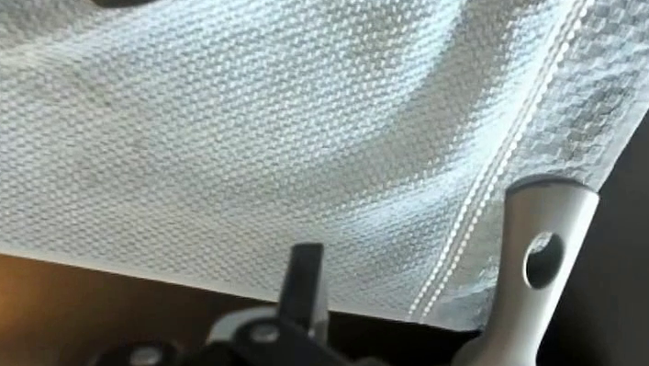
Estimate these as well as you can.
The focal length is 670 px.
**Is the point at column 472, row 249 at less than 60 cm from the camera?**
yes

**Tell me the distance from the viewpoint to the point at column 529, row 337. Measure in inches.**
Its depth is about 11.1 in.

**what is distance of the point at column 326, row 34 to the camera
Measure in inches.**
Somewhere near 11.7 in.

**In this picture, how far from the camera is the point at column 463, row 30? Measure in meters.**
About 0.294 m from the camera.

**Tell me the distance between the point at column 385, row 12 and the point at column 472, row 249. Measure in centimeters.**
Estimated: 14.7 cm.

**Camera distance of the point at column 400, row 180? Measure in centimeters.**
Depth: 34.2 cm.

